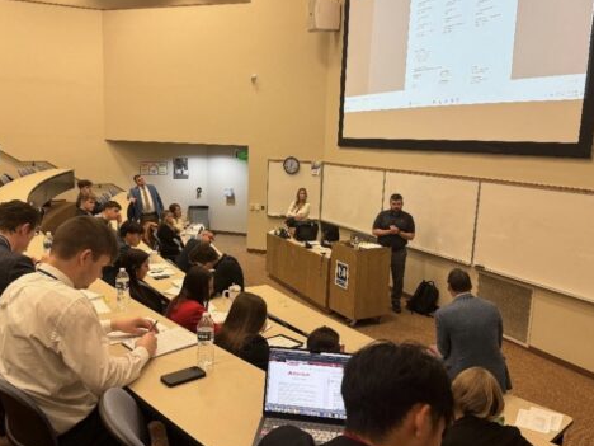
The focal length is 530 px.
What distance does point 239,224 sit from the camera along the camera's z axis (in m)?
11.9

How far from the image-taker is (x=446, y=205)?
6526mm

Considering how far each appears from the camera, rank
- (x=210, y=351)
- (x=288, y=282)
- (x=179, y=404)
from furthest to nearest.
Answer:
(x=288, y=282)
(x=210, y=351)
(x=179, y=404)

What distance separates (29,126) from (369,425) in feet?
35.0

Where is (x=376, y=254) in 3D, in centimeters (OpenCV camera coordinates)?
(90, 36, 606)

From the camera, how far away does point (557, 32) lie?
5.02m

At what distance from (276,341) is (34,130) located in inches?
345

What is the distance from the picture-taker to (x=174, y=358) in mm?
2475

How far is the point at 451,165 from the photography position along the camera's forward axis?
6.44m

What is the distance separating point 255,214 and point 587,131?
6.16 metres

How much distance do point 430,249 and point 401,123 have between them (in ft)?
5.59

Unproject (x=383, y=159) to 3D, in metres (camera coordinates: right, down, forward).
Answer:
(1.23, -0.90, 7.61)

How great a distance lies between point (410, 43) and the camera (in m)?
6.77

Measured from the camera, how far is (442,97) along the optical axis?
634 centimetres

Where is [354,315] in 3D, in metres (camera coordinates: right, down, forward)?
(0.65, 1.05, 6.01)

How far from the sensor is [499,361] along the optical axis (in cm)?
343

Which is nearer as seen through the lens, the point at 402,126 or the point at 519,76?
the point at 519,76

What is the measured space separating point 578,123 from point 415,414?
4.59 metres

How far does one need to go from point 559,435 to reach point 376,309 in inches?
137

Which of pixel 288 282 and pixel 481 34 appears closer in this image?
pixel 481 34

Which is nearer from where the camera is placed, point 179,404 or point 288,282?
point 179,404

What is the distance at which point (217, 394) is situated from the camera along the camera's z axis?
2.16 meters

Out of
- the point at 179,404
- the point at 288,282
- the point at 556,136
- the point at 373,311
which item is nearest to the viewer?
the point at 179,404
